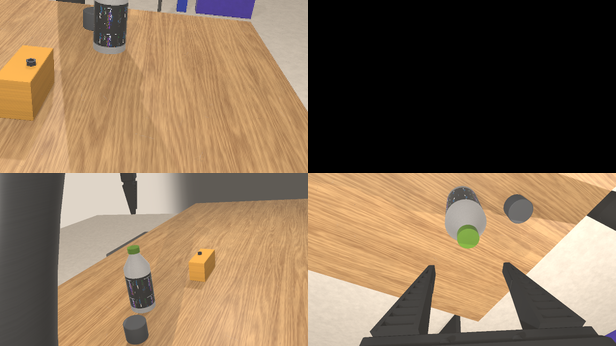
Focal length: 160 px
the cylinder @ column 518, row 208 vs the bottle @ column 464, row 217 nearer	The bottle
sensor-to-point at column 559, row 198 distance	36 cm
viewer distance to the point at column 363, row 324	190 cm
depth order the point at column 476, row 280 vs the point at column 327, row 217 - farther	The point at column 476, row 280
